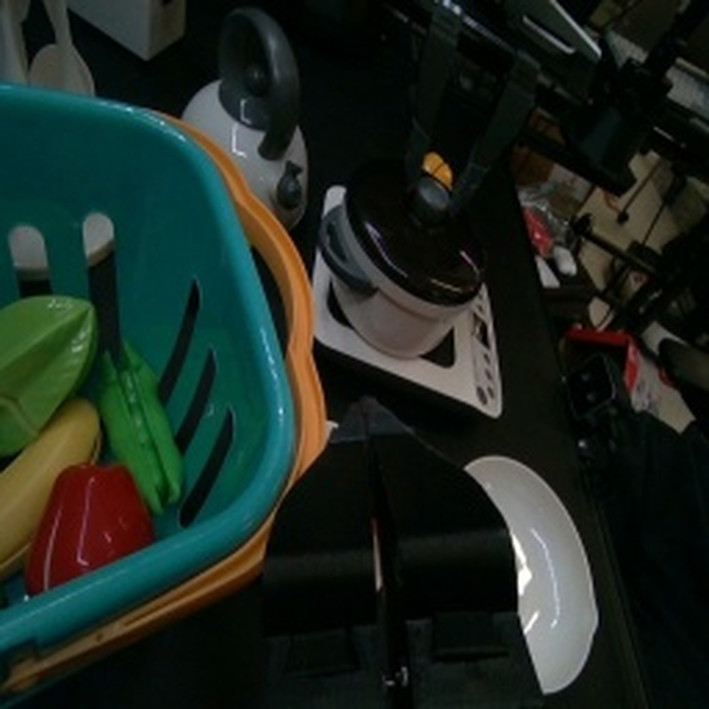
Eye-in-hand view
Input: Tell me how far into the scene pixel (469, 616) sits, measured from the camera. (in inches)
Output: 2.8 inches.
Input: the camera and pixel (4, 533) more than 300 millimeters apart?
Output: No.
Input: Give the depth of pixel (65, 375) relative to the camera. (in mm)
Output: 233 millimeters.
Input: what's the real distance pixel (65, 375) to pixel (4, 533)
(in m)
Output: 0.063 meters.
